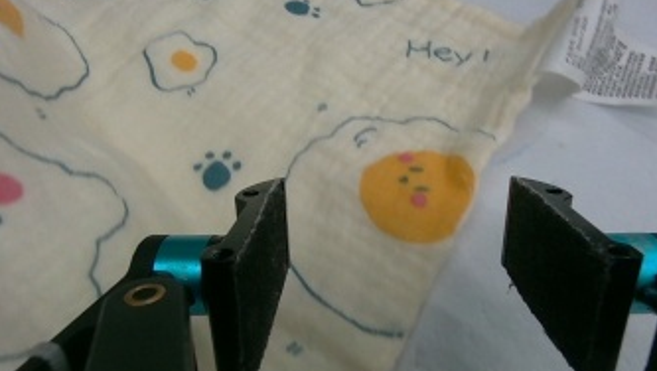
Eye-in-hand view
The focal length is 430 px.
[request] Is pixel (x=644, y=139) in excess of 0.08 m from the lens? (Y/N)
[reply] Y.
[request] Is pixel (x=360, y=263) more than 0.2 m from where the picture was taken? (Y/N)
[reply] N.
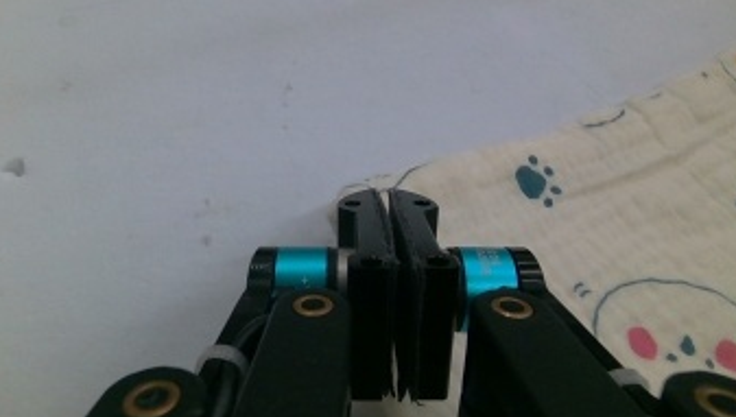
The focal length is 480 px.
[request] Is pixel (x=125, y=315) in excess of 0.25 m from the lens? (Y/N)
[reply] N.
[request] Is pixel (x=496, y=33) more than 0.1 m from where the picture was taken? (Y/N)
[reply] Y.
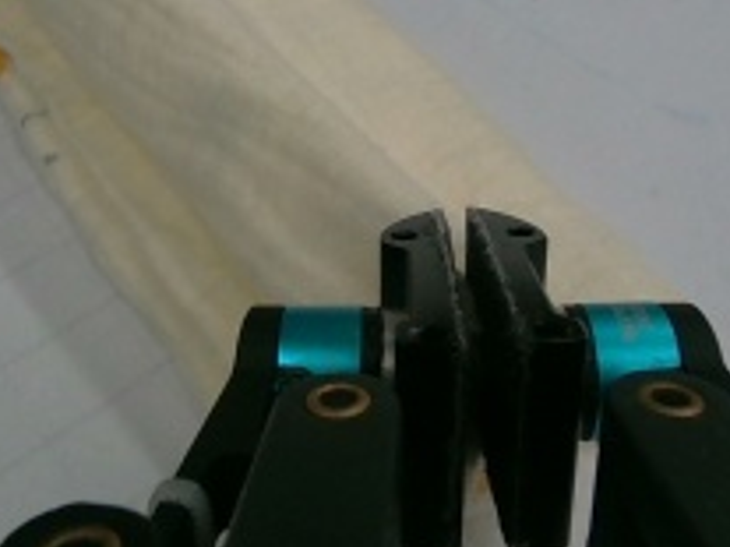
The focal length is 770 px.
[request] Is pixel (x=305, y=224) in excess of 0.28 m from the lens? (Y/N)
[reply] N.
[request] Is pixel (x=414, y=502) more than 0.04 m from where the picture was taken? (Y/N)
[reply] Y.
